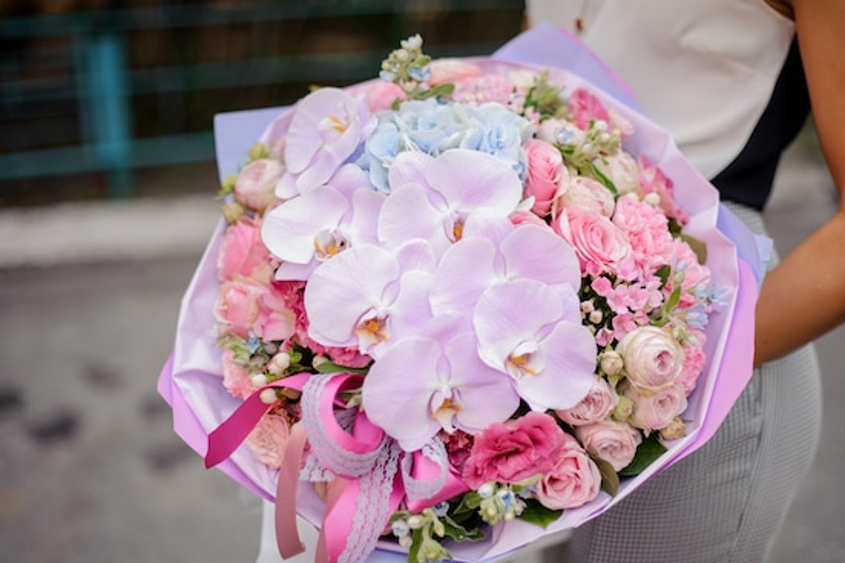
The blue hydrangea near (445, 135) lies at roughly 0.981 m from the camera.
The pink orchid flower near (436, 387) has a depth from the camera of 0.923 m.
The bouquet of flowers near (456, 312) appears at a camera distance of 0.917 m.
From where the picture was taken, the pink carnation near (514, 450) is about 0.933 m away.
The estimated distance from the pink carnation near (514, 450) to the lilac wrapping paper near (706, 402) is 0.138 m.
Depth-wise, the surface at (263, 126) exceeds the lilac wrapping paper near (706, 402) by 0.169 m.
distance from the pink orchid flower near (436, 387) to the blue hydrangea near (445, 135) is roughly 0.177 m
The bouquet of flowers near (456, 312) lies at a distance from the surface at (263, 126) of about 0.306 m.
